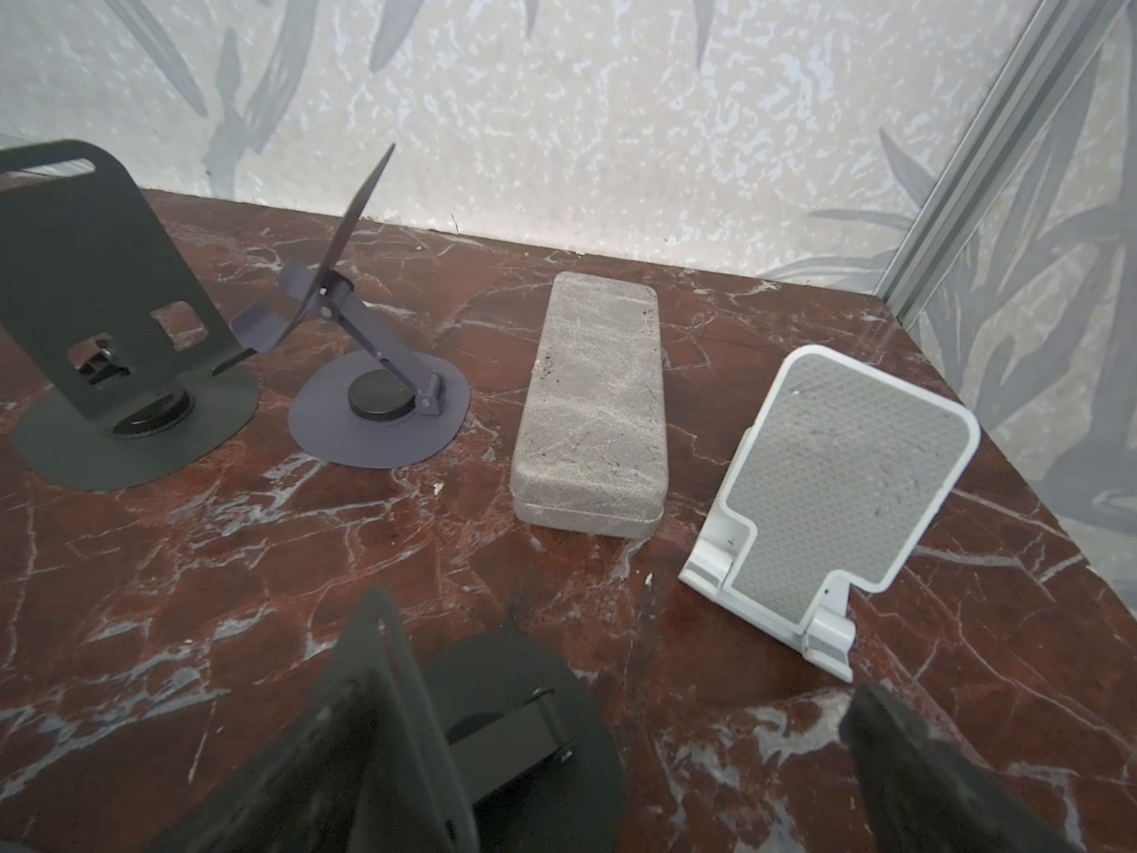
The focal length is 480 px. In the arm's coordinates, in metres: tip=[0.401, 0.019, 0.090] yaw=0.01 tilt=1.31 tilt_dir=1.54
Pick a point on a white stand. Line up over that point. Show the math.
White stand: at (845, 488)
Spot straight below the gripper: (567, 812)
Gap right in the image ≈ 0.089 m
Gap up in the image ≈ 0.079 m
Image right, in the arm's axes = (cos(yaw), sin(yaw)) = (cos(0.01), sin(0.01)) = (1.000, 0.010)
Image up, in the arm's axes = (-sin(yaw), cos(yaw)) = (-0.010, 1.000)
Move = gap right · image right + gap up · image up = 0.089 · (1.000, 0.010) + 0.079 · (-0.010, 1.000) = (0.088, 0.080) m
Target = tip + move = (0.401, 0.019) + (0.088, 0.080) = (0.489, 0.099) m
Distance to move = √(0.088² + 0.080²) = 0.119 m
Lined up to begin with (within 0.02 m)? 0.119 ≥ 0.02, so no
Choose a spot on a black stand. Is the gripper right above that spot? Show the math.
Black stand: at (500, 673)
Spot straight below the gripper: (567, 812)
Gap right in the image ≈ -0.027 m
Gap up in the image ≈ 0.037 m
Image right, in the arm's axes = (cos(yaw), sin(yaw)) = (cos(0.01), sin(0.01)) = (1.000, 0.010)
Image up, in the arm's axes = (-sin(yaw), cos(yaw)) = (-0.010, 1.000)
Move = gap right · image right + gap up · image up = -0.027 · (1.000, 0.010) + 0.037 · (-0.010, 1.000) = (-0.027, 0.037) m
Target = tip + move = (0.401, 0.019) + (-0.027, 0.037) = (0.374, 0.056) m
Distance to move = √((-0.027)² + 0.037²) = 0.046 m
Lined up (within 0.02 m)? 0.046 ≥ 0.02, so no
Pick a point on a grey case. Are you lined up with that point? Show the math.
Grey case: at (596, 414)
Spot straight below the gripper: (567, 812)
Gap right in the image ≈ 0.000 m
Gap up in the image ≈ 0.131 m
Image right, in the arm's axes = (cos(yaw), sin(yaw)) = (cos(0.01), sin(0.01)) = (1.000, 0.010)
Image up, in the arm's axes = (-sin(yaw), cos(yaw)) = (-0.010, 1.000)
Move = gap right · image right + gap up · image up = 0.000 · (1.000, 0.010) + 0.131 · (-0.010, 1.000) = (-0.001, 0.131) m
Target = tip + move = (0.401, 0.019) + (-0.001, 0.131) = (0.400, 0.150) m
Distance to move = √((-0.001)² + 0.131²) = 0.131 m
Lined up (within 0.02 m)? 0.131 ≥ 0.02, so no
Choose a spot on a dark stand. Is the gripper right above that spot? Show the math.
Dark stand: at (84, 310)
Spot straight below the gripper: (567, 812)
Gap right in the image ≈ -0.186 m
Gap up in the image ≈ 0.114 m
Image right, in the arm's axes = (cos(yaw), sin(yaw)) = (cos(0.01), sin(0.01)) = (1.000, 0.010)
Image up, in the arm's axes = (-sin(yaw), cos(yaw)) = (-0.010, 1.000)
Move = gap right · image right + gap up · image up = -0.186 · (1.000, 0.010) + 0.114 · (-0.010, 1.000) = (-0.187, 0.112) m
Target = tip + move = (0.401, 0.019) + (-0.187, 0.112) = (0.214, 0.131) m
Distance to move = √((-0.187)² + 0.112²) = 0.218 m
Lined up (within 0.02 m)? 0.218 ≥ 0.02, so no
